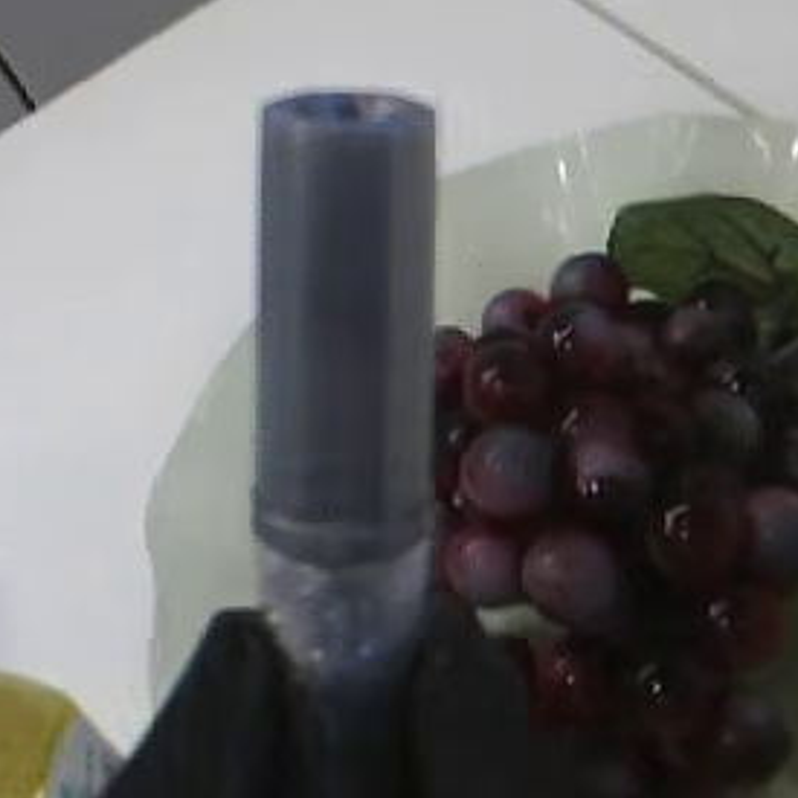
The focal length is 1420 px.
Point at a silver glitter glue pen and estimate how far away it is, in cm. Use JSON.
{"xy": [346, 158], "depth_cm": 9.3}
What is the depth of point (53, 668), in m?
0.416
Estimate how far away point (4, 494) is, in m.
0.479
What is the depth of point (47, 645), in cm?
42.2
